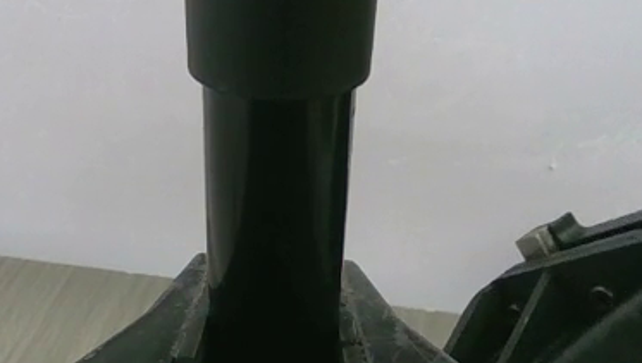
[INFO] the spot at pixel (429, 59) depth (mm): 599
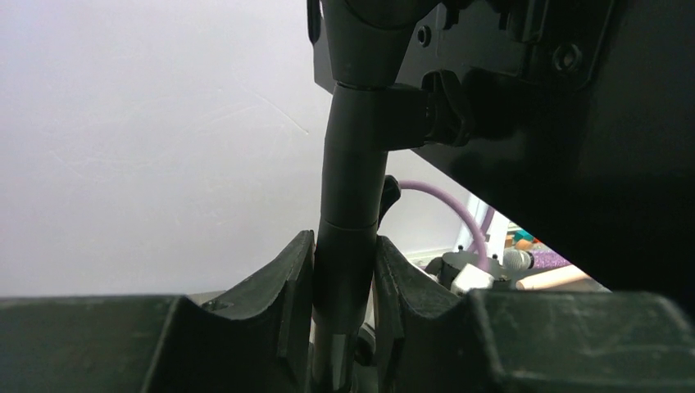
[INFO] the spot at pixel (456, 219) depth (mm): 855
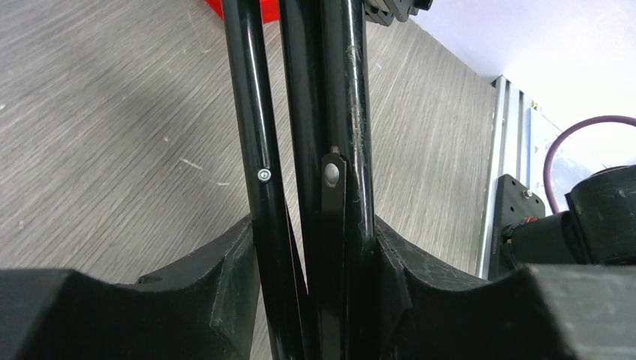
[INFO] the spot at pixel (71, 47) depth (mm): 225
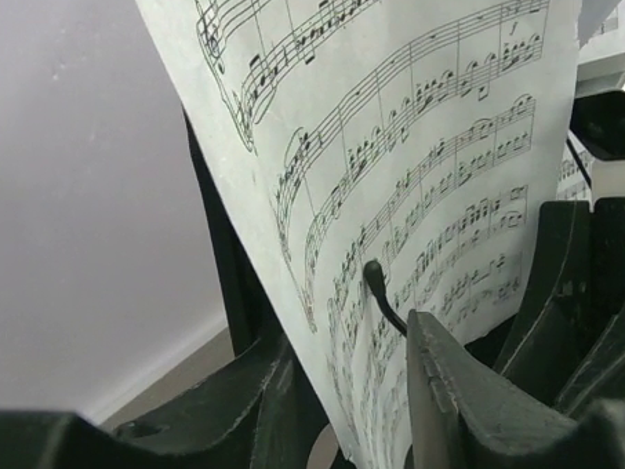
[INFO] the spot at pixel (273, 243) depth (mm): 129
